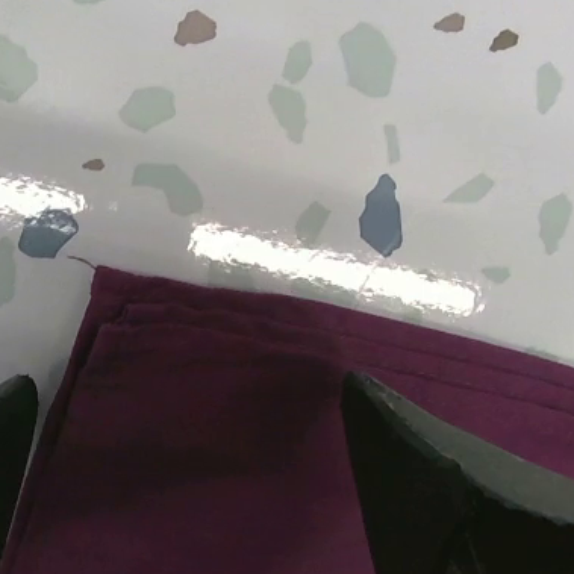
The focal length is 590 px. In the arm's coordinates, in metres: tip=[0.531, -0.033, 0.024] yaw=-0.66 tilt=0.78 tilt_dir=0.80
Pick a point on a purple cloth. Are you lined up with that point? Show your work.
Purple cloth: pixel (190, 511)
Where the gripper would land, going straight down: (187, 378)
Gap right in the picture ≈ 0.000 m
Gap up in the picture ≈ -0.036 m
Picture right, in the arm's axes = (cos(yaw), sin(yaw)) = (cos(-0.66), sin(-0.66)) = (0.790, -0.613)
Picture up, in the arm's axes = (-sin(yaw), cos(yaw)) = (0.613, 0.790)
Move = gap right × picture right + gap up × picture up = 0.000 × (0.790, -0.613) + (-0.036) × (0.613, 0.790) = (-0.022, -0.028) m
New position = tip + move = (0.531, -0.033) + (-0.022, -0.028) = (0.509, -0.061) m
Distance to move = √((-0.022)² + (-0.028)²) = 0.036 m
Lined up (within 0.02 m)? 0.036 ≥ 0.02, so no
